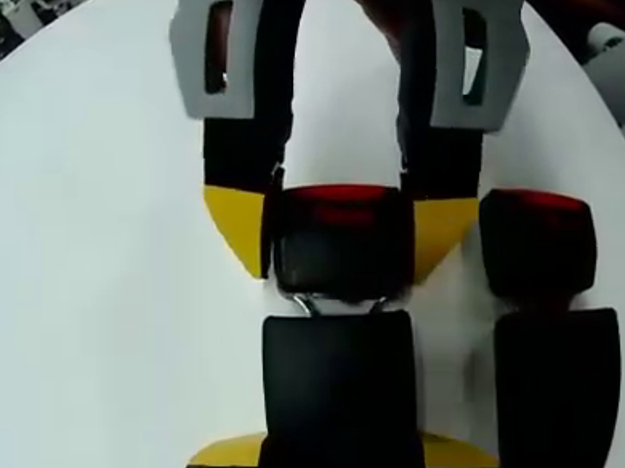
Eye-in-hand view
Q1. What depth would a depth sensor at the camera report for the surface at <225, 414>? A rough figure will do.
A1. 12cm

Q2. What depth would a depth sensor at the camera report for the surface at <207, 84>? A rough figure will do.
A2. 9cm

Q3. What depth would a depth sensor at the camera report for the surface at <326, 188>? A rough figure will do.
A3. 13cm

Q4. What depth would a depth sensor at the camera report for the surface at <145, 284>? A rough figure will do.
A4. 15cm

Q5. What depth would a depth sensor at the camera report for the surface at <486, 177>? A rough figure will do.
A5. 16cm

